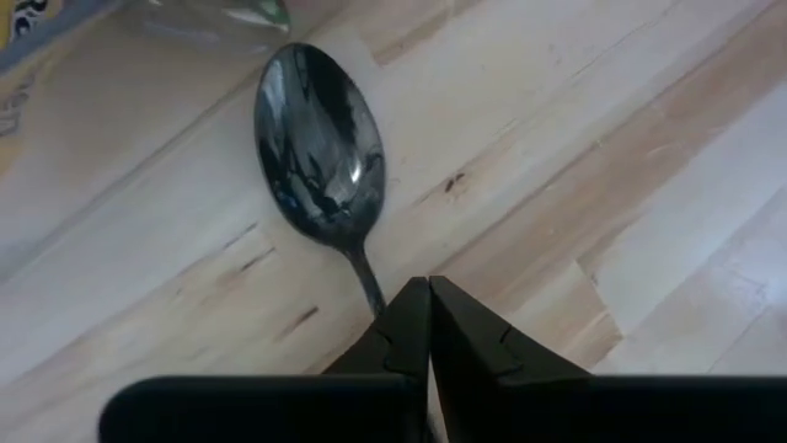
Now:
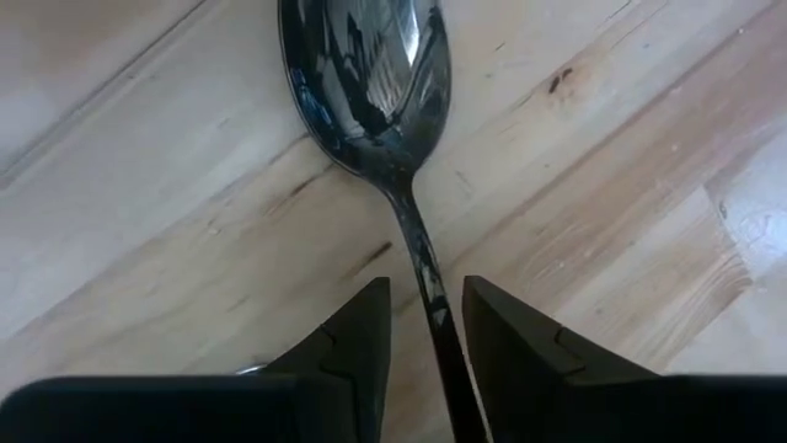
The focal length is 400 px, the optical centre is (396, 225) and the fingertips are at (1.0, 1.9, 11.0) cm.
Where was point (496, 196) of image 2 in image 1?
[403, 271]
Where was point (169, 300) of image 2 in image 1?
[140, 352]
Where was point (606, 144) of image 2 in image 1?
[494, 229]
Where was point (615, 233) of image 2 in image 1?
[504, 298]
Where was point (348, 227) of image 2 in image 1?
[284, 295]
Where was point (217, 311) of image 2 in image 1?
[179, 361]
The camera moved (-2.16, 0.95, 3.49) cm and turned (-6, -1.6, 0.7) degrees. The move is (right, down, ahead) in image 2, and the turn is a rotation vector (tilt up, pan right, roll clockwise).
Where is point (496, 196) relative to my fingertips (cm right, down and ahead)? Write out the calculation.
Same point in image 1: (403, 271)
Lens distortion: small
Corrected for the turn = (403, 271) rotated by (6, 1.6, -0.7) degrees = (414, 229)
Shift in x = 414 - 496 = -82 px
Pixels from centre = 414 - 396 = 18 px
Depth = (focal length * move right - pixels from centre * move ahead) / shift = (400 * (-2.16) - 18 * 3.49) / (-82) = (-864 - 62.82) / (-82) = -926.82 / (-82) = 11.3 cm
Right of the camera = (x - centre x) * depth / focal length = (496 - 396) * 11.3 / 400 = 2.8 cm
Down from the camera = (y - centre y) * depth / focal length = (196 - 225) * 11.3 / 400 = -0.8 cm
Offset = (right, down, depth) - fingertips = (2.8, -0.8, 11.3) - (1.0, 1.9, 11.0) = (1.8, -2.7, 0.3) cm
Between the fingers? no
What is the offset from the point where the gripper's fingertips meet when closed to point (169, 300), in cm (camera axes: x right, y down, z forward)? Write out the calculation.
Same point in image 1: (140, 352)
Lens distortion: small
Corrected for the turn = (140, 352) rotated by (6, 1.6, -0.7) degrees = (163, 308)
Shift in y = 308 - 300 = 8 px, too small to triangulate
Depth by eye: about 9.7 cm
Right of the camera = (x - centre x) * depth / focal length = (169 - 396) * 9.7 / 400 = -5.5 cm
Down from the camera = (y - centre y) * depth / focal length = (300 - 225) * 9.7 / 400 = 1.8 cm
Offset = (right, down, depth) - fingertips = (-5.5, 1.8, 9.7) - (1.0, 1.9, 11.0) = (-6.5, -0.1, -1.3) cm
Between the fingers? no
